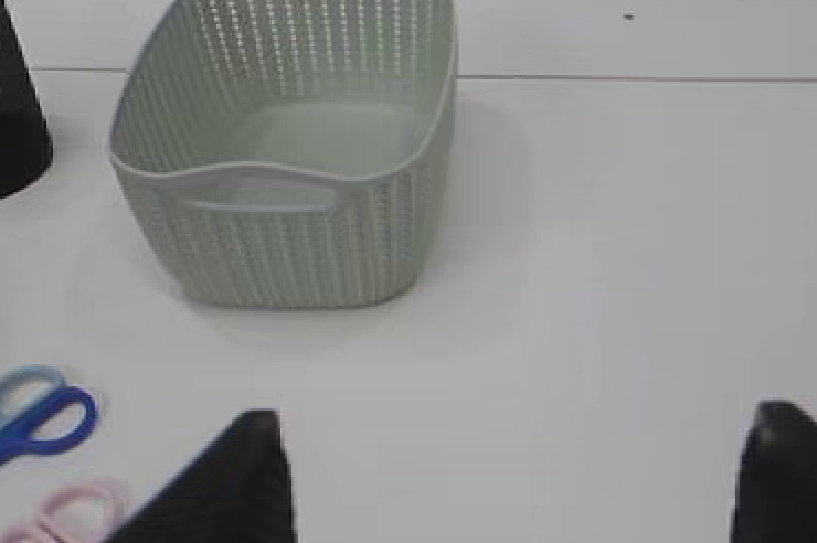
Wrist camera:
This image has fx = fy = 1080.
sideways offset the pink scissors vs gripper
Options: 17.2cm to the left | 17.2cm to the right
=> 17.2cm to the left
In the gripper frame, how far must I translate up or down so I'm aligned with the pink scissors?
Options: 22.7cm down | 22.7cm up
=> 22.7cm down
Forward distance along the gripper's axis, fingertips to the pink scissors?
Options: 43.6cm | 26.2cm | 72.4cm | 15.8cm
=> 26.2cm
